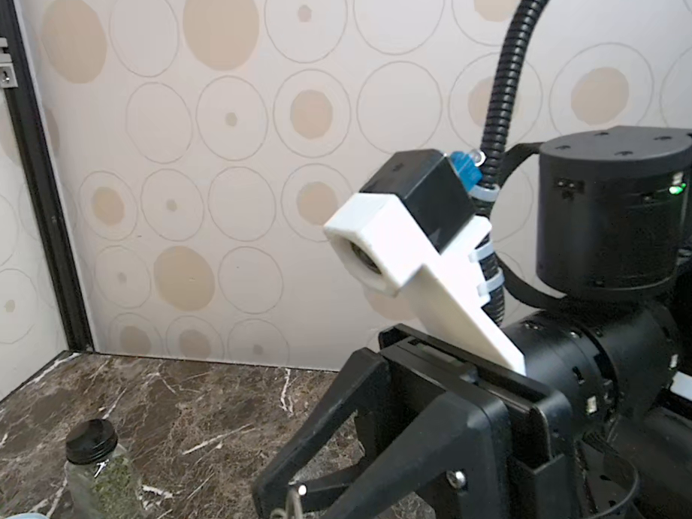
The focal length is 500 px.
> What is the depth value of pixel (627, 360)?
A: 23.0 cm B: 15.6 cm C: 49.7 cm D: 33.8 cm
A
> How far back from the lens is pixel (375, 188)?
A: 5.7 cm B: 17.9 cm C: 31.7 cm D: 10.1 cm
B
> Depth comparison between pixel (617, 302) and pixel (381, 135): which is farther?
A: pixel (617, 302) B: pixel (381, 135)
B
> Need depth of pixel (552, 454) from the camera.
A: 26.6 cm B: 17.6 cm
B
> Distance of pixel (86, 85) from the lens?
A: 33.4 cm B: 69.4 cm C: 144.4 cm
B
